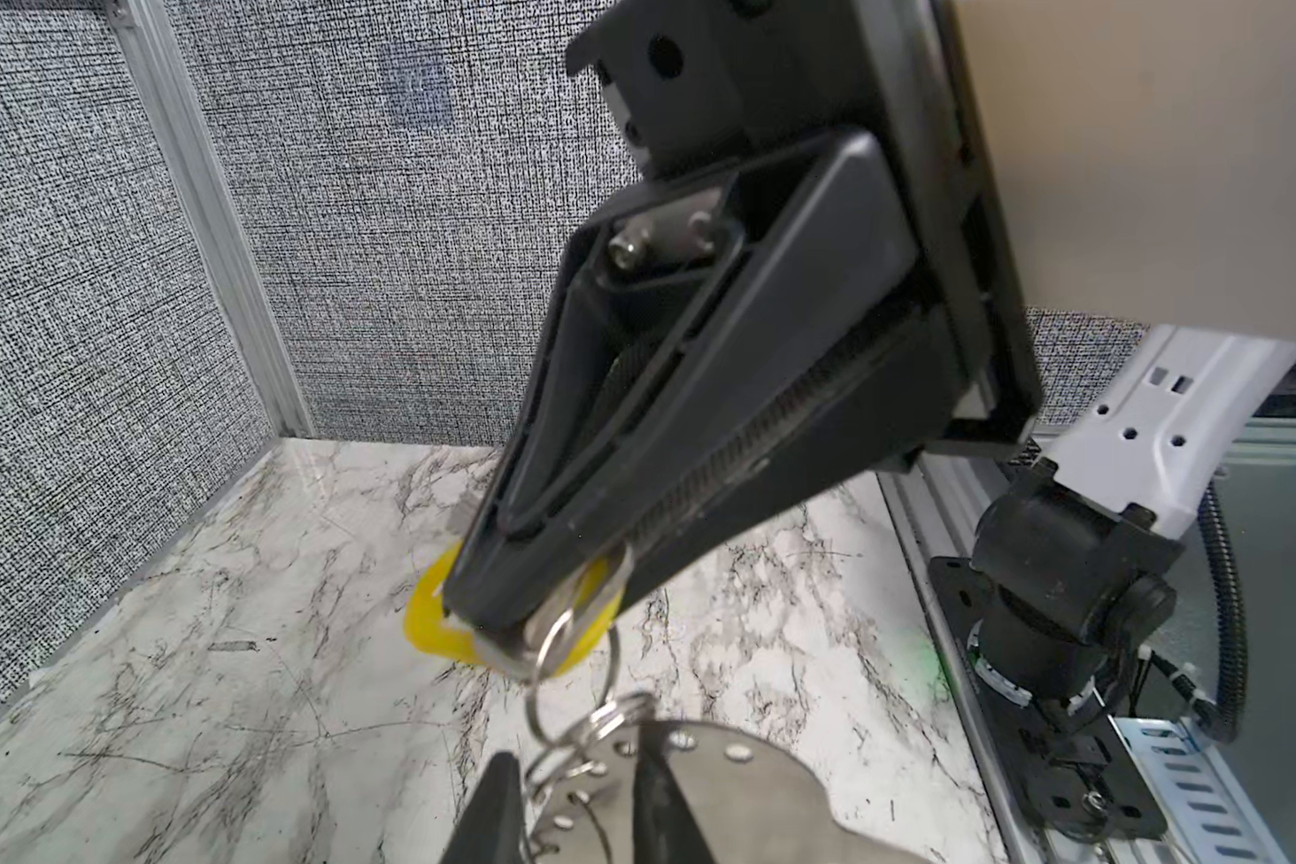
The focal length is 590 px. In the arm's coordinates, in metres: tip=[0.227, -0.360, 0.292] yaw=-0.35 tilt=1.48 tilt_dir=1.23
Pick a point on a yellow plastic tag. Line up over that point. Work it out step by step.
Yellow plastic tag: at (432, 622)
Spot straight below the gripper: (565, 789)
Error right in the picture ≈ -0.020 m
Error up in the picture ≈ 0.016 m
Picture right, in the arm's axes = (cos(yaw), sin(yaw)) = (cos(-0.35), sin(-0.35)) = (0.939, -0.343)
Picture up, in the arm's axes = (-sin(yaw), cos(yaw)) = (0.343, 0.939)
Move = error right × picture right + error up × picture up = -0.020 × (0.939, -0.343) + 0.016 × (0.343, 0.939) = (-0.013, 0.022) m
Target = tip + move = (0.227, -0.360) + (-0.013, 0.022) = (0.214, -0.338) m
Distance to move = √((-0.013)² + 0.022²) = 0.026 m
Lined up before the move (within 0.02 m)? 0.026 ≥ 0.02, so no
